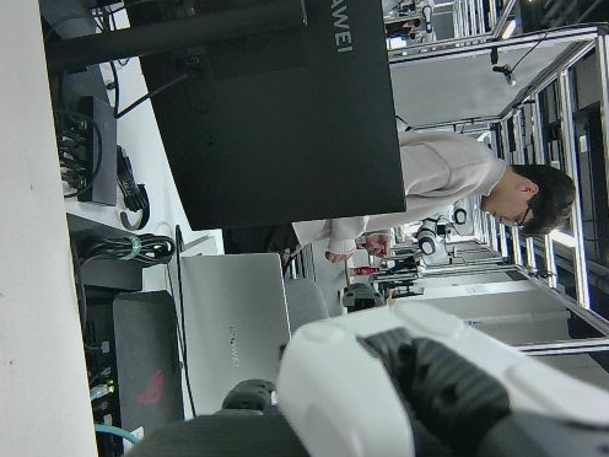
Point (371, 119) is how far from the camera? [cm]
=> 73.0
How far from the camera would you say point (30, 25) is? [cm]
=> 57.9
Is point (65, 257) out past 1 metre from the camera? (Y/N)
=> N
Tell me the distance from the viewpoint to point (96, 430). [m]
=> 0.672
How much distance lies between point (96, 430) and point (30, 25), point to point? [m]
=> 0.455
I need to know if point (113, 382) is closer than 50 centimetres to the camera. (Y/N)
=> N
